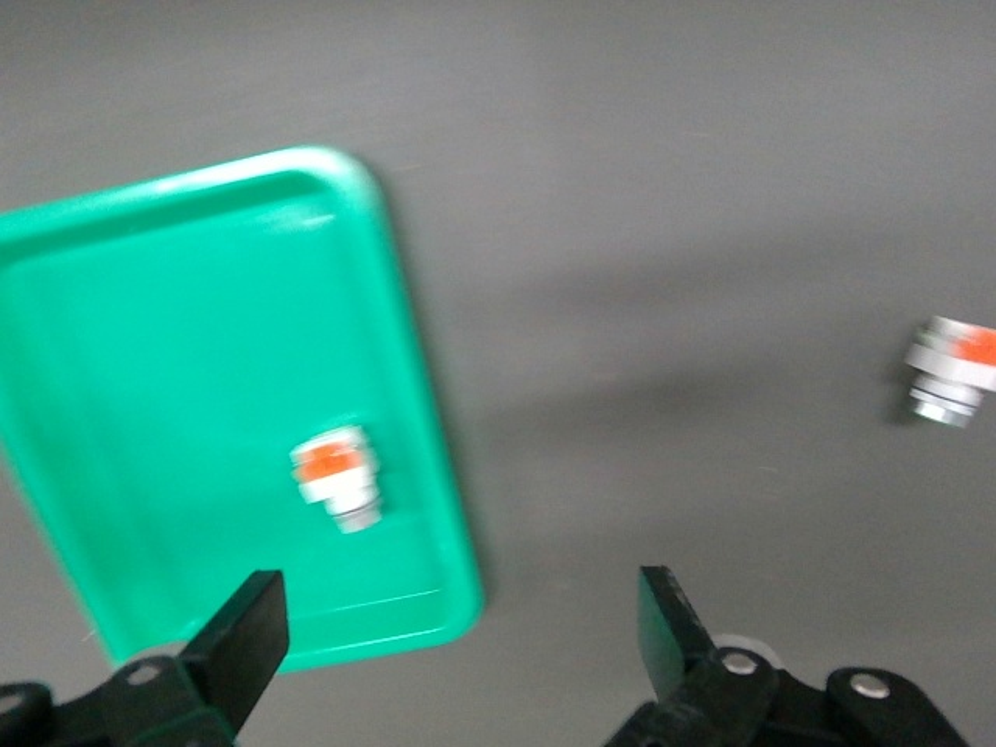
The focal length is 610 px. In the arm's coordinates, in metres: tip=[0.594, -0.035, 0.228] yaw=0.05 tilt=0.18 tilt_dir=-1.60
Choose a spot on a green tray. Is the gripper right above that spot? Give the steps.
Green tray: pixel (203, 319)
Spot straight below the gripper: (491, 379)
Error right in the picture ~ -0.181 m
Error up in the picture ~ 0.044 m
Picture right, in the arm's axes = (cos(yaw), sin(yaw)) = (cos(0.05), sin(0.05)) = (0.999, 0.050)
Picture up, in the arm's axes = (-sin(yaw), cos(yaw)) = (-0.050, 0.999)
Move = error right * picture right + error up * picture up = -0.181 * (0.999, 0.050) + 0.044 * (-0.050, 0.999) = (-0.183, 0.035) m
Target = tip + move = (0.594, -0.035) + (-0.183, 0.035) = (0.411, 0.000) m
Distance to move = sqrt((-0.183)**2 + 0.035**2) = 0.186 m
Lined up (within 0.02 m)? 0.186 >= 0.02, so no
